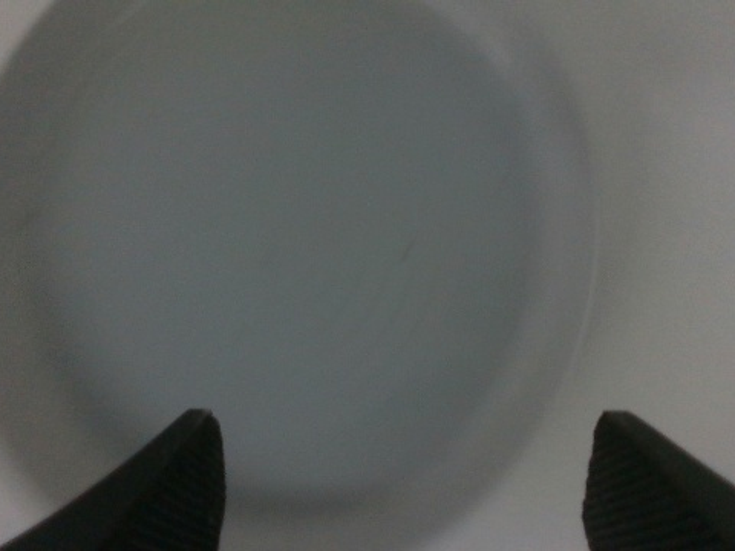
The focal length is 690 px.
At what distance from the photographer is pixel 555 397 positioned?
19.4cm

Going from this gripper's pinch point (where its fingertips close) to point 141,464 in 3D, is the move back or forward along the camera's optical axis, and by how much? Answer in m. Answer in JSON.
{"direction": "back", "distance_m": 0.025}

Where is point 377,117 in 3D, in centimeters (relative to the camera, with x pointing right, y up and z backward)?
(0.3, 4.7, -20.5)

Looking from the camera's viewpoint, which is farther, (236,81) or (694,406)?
(236,81)

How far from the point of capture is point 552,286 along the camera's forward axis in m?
0.196

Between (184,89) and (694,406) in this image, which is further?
(184,89)

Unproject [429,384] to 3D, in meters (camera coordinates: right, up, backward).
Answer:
(0.018, -0.031, -0.198)

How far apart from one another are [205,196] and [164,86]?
0.037 meters

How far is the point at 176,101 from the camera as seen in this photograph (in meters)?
0.214

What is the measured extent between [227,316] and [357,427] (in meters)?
0.051

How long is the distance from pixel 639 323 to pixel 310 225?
9.7cm

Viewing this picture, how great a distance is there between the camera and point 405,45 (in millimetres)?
206

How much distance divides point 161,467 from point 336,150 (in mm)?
132

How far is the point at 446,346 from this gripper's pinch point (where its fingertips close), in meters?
0.082

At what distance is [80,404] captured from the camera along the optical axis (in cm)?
21.2

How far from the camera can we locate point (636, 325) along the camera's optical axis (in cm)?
19.2

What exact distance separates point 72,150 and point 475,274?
0.428ft

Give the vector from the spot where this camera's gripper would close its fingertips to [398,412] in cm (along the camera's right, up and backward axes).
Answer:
(0.2, -0.8, -8.0)

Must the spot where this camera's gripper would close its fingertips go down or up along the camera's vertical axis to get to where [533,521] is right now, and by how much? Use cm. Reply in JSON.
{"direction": "down", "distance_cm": 3.7}

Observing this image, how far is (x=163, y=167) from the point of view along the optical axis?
21.3 cm

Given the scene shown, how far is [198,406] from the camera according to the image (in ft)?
0.680

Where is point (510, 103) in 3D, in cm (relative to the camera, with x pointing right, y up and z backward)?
(4.1, 5.0, -20.1)

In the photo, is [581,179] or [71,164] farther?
[71,164]

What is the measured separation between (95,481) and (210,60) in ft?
0.437

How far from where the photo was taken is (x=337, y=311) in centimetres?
20.3
